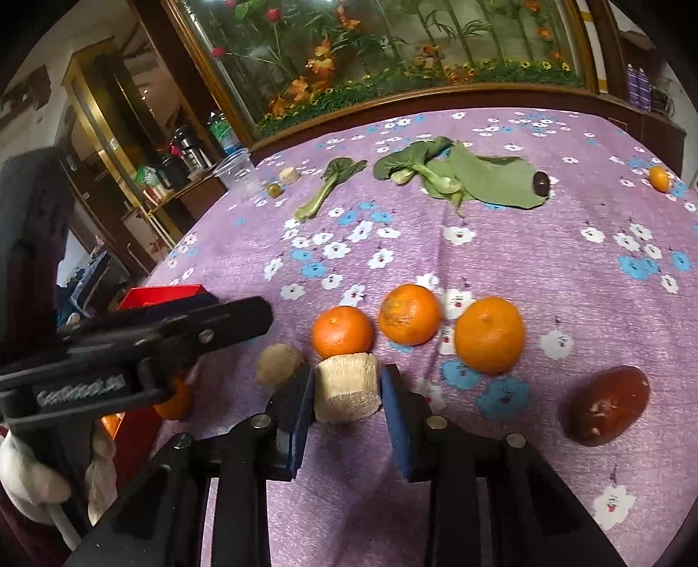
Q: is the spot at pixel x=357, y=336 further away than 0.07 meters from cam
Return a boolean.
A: True
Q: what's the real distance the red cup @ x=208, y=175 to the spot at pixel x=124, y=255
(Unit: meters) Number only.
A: Can't see any red cup.
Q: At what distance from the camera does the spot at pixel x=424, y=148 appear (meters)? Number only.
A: 0.269
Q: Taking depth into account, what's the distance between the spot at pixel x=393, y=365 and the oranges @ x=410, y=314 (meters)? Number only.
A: 0.026
